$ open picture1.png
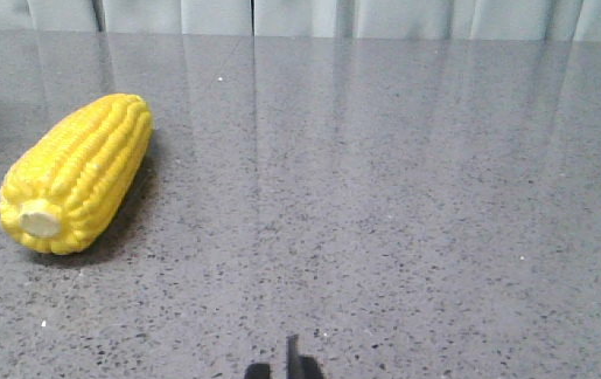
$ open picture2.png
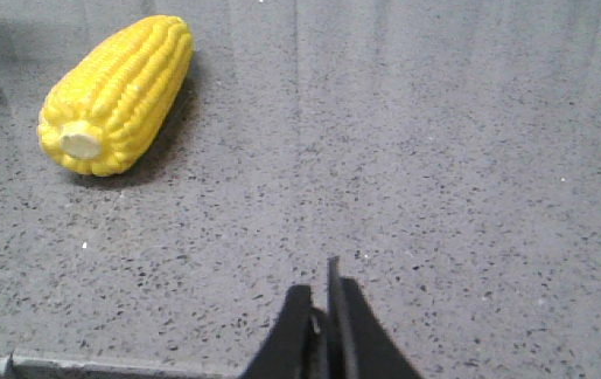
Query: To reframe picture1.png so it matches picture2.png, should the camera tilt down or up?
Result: Down.
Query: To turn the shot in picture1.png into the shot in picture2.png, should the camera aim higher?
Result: No.
